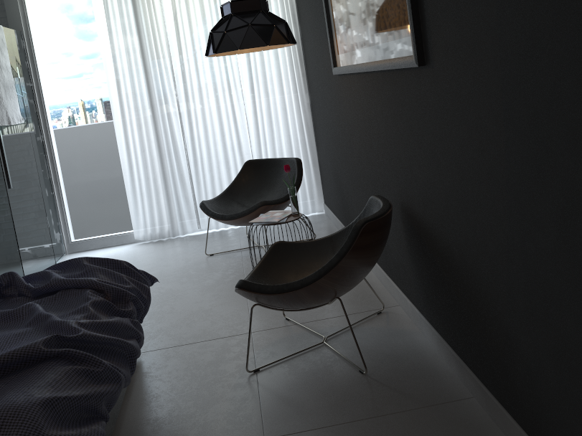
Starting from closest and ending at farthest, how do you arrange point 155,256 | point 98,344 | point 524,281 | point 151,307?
point 524,281, point 98,344, point 151,307, point 155,256

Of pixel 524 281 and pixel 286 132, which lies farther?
pixel 286 132

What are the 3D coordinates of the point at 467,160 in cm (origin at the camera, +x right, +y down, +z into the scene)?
(62, -20, 222)

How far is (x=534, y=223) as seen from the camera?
1.80 metres

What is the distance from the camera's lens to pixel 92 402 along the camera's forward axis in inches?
84.5

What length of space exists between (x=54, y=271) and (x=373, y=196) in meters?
1.62

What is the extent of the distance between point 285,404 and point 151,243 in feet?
11.6

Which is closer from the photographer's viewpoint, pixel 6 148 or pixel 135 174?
pixel 6 148

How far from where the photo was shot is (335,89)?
4.56 meters

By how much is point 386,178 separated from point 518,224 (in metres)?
1.59

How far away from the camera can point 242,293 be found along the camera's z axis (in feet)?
9.93

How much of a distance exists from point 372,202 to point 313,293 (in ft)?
2.23

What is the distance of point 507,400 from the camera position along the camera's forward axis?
2274 millimetres

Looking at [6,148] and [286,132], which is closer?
[6,148]

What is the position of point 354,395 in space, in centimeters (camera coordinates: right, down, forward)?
(27, 75, 277)

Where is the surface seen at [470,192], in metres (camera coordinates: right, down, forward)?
(0.64, -0.09, 2.25)

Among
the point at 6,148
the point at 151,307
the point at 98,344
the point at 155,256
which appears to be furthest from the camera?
the point at 155,256

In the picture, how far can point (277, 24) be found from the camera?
3870 millimetres

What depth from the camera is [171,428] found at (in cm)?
273

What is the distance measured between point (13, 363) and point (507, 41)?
1.90 metres

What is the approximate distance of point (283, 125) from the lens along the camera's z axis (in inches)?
238

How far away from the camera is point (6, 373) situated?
2.21 metres

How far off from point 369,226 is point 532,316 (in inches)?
40.2
